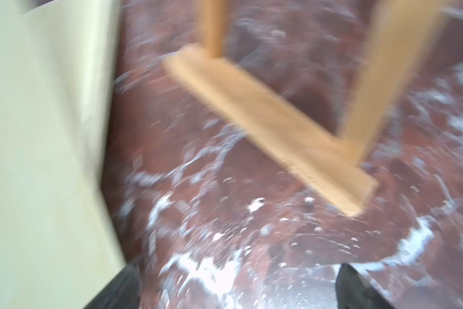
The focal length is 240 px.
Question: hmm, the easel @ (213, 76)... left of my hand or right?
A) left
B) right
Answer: A

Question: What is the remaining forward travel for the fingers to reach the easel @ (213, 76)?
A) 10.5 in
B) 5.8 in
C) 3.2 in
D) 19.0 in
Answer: B

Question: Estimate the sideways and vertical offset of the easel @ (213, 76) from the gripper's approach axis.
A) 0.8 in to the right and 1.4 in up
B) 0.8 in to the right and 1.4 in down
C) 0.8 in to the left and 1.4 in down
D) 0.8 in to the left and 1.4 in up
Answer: D

